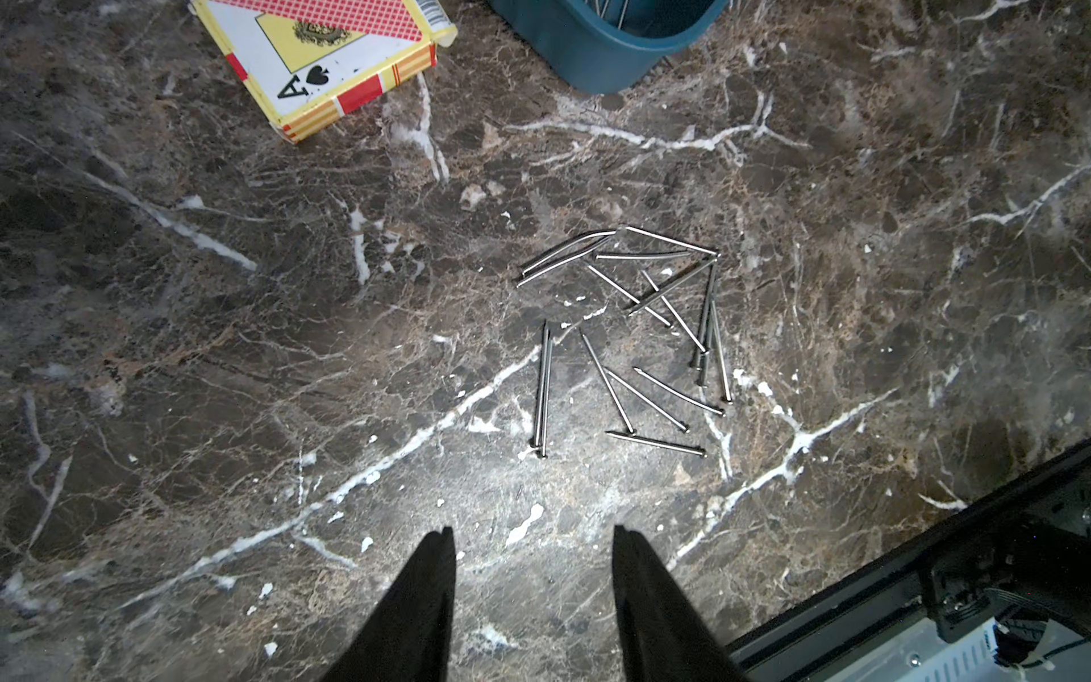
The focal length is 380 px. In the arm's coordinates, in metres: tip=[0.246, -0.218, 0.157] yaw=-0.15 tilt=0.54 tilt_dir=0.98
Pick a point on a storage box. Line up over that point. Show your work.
Storage box: pixel (316, 55)
Spot straight below the gripper: (477, 423)
Offset right in the image: about -0.083 m
Offset up in the image: about 0.182 m
Image right, in the arm's axes = (cos(yaw), sin(yaw)) = (cos(-0.15), sin(-0.15)) = (0.989, -0.149)
Image up, in the arm's axes = (-sin(yaw), cos(yaw)) = (0.149, 0.989)
Move = offset right * image right + offset up * image up = -0.083 * (0.989, -0.149) + 0.182 * (0.149, 0.989) = (-0.055, 0.192) m
Goal = tip + move = (0.246, -0.218) + (-0.055, 0.192) = (0.191, -0.026) m
Length of the move = sqrt((-0.055)^2 + 0.192^2) = 0.200 m
Lined up to begin with (within 0.02 m)? 0.200 >= 0.02, so no
